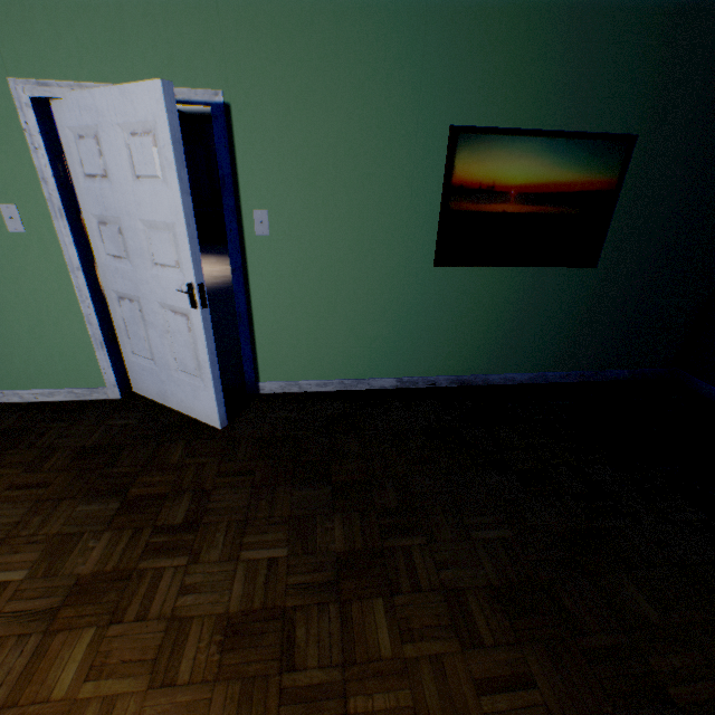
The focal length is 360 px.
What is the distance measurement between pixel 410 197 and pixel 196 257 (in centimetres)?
160

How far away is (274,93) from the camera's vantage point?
2.34 metres

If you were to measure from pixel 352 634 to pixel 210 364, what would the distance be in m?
1.83

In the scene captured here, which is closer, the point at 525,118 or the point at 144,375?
the point at 525,118

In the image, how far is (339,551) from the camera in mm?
1894

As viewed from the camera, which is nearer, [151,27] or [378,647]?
[378,647]

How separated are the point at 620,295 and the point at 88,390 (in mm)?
4813

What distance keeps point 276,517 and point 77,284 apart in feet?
7.53

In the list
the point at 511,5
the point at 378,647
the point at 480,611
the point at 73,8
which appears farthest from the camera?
the point at 511,5

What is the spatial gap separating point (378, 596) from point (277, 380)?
6.55ft

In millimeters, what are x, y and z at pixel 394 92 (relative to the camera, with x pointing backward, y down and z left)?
(-2412, -1790, -253)

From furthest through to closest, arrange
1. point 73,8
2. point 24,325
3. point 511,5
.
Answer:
1. point 24,325
2. point 511,5
3. point 73,8

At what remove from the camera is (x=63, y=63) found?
216cm

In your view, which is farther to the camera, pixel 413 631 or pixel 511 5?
pixel 511 5

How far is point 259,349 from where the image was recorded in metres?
3.11

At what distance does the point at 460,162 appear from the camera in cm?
264

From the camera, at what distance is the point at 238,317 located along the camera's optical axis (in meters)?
2.95

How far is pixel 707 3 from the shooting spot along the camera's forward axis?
94.3 inches

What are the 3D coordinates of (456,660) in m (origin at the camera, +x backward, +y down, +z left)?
(-1.47, 1.25, -0.41)

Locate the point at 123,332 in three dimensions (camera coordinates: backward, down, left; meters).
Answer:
(-2.95, -0.21, 1.93)

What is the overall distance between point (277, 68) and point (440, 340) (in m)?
2.33

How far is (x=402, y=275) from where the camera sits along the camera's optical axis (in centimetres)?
297

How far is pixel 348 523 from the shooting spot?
2051 millimetres
